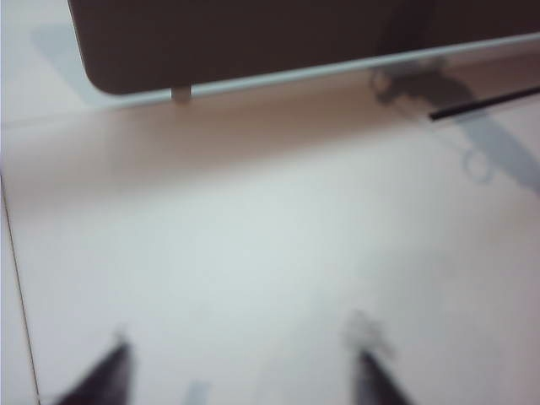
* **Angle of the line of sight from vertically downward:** 39 deg
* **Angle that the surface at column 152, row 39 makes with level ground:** 88 deg
